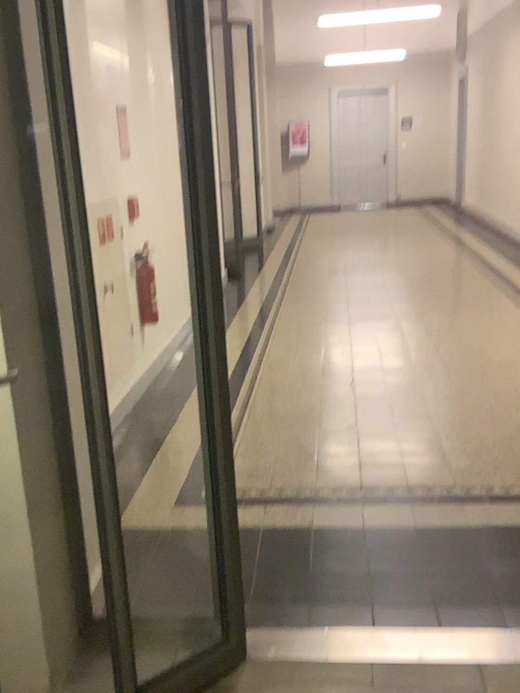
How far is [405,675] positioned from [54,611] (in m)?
1.01

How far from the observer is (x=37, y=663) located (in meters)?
2.34

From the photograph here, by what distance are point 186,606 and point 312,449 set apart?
153 centimetres

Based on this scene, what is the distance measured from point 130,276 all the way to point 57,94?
448mm

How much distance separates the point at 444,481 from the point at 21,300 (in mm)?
2271

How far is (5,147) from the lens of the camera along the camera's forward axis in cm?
221

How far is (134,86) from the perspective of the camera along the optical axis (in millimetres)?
2220

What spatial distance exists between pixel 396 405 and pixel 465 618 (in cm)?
203

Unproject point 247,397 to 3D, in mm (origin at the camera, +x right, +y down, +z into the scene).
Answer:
(-68, 274, 4617)

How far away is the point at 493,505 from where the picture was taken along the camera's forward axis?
3461 millimetres

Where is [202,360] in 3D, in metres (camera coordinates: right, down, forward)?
(-0.16, 0.04, 2.34)

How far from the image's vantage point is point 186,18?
2.07m

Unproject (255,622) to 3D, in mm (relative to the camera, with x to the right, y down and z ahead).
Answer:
(-13, 841, 2567)

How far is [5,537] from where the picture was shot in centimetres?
225

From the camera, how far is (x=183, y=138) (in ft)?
7.06

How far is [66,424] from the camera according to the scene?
221 centimetres

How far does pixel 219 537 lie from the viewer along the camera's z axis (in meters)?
2.39
